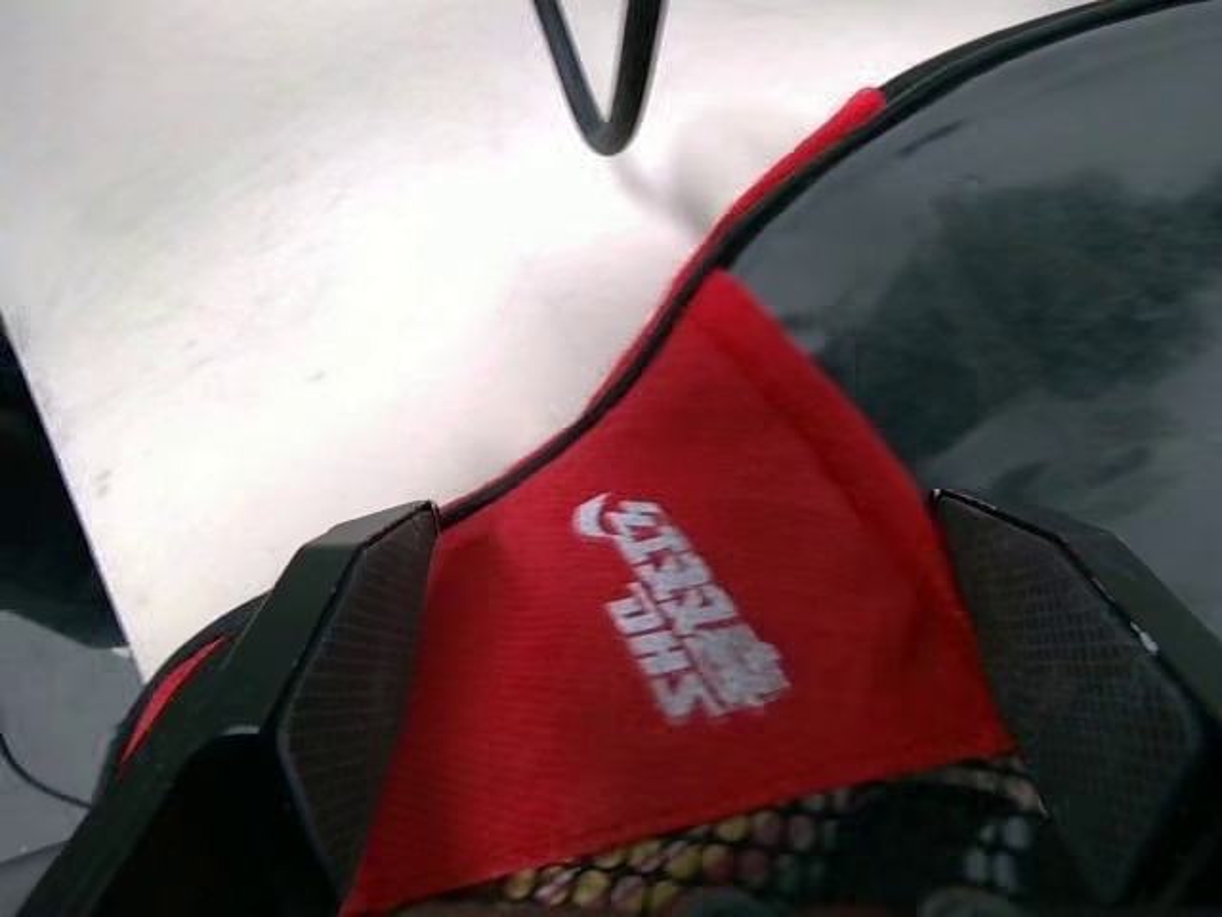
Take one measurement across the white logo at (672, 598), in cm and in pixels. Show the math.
True size ≈ 3.1 cm
Edge pixels: (620, 502), (734, 710)
Size in the image = √((734 − 620)² + (710 − 502)²) = 237 px
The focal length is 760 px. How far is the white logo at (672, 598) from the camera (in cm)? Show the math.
Depth = focal length × true size / size in the image = 760 × 3.1 / 237 = 9.9 cm
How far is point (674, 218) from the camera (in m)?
0.150
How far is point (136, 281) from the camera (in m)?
0.173
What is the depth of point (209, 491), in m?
0.142
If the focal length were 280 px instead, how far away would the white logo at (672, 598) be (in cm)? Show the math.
Depth = focal length × true size / size in the image = 280 × 3.1 / 237 = 3.7 cm
